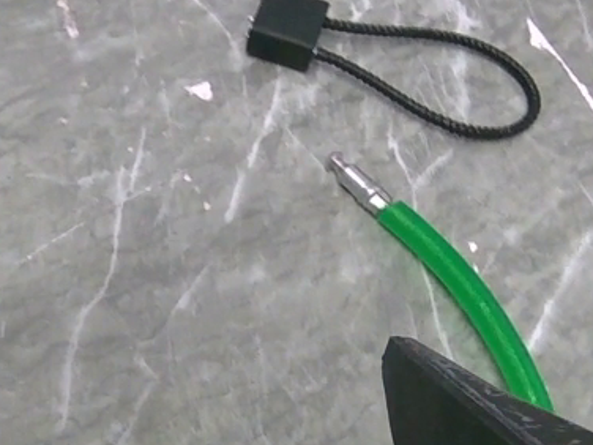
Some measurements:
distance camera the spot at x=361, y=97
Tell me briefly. The camera is 326 millimeters from the spot at x=361, y=97.
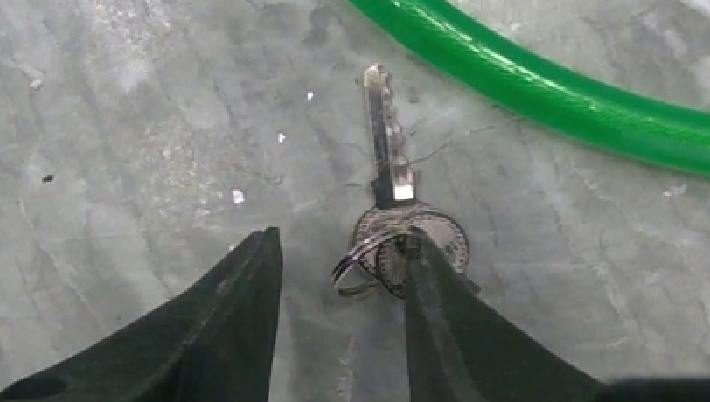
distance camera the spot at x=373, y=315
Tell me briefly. The camera is 160 millimeters from the spot at x=373, y=315.
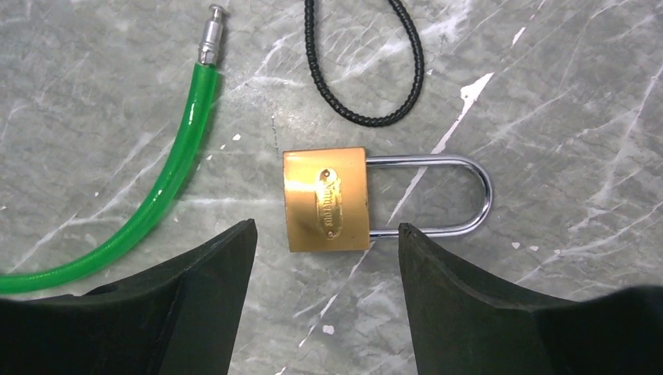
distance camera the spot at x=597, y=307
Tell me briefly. The camera is 39 millimeters from the spot at x=597, y=307.
